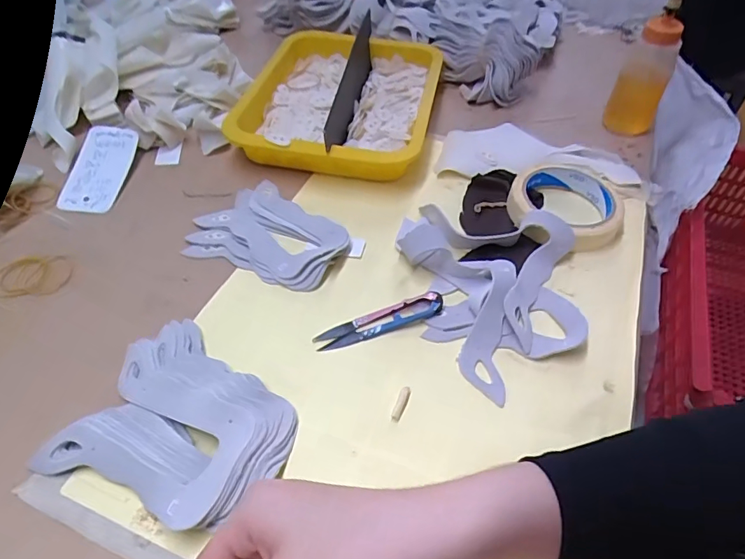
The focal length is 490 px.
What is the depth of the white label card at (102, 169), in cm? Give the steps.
Endpoints: (119, 127), (80, 212)
True size ≈ 9.1 cm
Size in pixels = √((119 − 80)² + (212 − 127)²) = 94 px
Depth = focal length × true size / size in pixels = 490 × 9.1 / 94 = 47.4 cm
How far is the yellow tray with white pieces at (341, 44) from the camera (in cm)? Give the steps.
Endpoints: (225, 117), (430, 117)
True size ≈ 23.3 cm
Size in pixels = 430 − 225 = 205 px
Depth = focal length × true size / size in pixels = 490 × 23.3 / 205 = 55.7 cm
